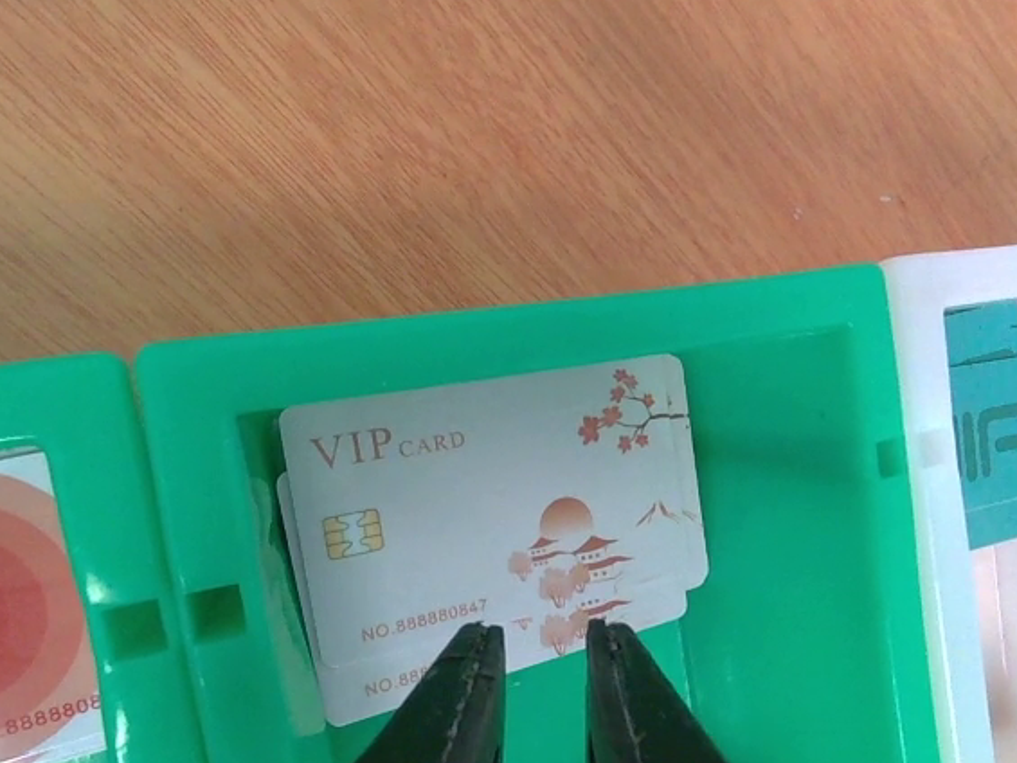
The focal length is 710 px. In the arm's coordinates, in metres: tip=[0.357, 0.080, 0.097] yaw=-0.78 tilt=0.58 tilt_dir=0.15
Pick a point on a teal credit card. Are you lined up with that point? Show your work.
Teal credit card: pixel (989, 351)
Going straight down, the gripper lands at: (447, 572)
Gap right in the picture ≈ 0.163 m
Gap up in the picture ≈ 0.054 m
Picture right, in the arm's axes = (cos(yaw), sin(yaw)) = (cos(-0.78), sin(-0.78)) = (0.711, -0.703)
Picture up, in the arm's axes = (-sin(yaw), cos(yaw)) = (0.703, 0.711)
Move = gap right × picture right + gap up × picture up = 0.163 × (0.711, -0.703) + 0.054 × (0.703, 0.711) = (0.154, -0.076) m
Target = tip + move = (0.357, 0.080) + (0.154, -0.076) = (0.511, 0.004) m
Length of the move = √(0.154² + (-0.076)²) = 0.172 m
Lined up (within 0.02 m)? 0.172 ≥ 0.02, so no
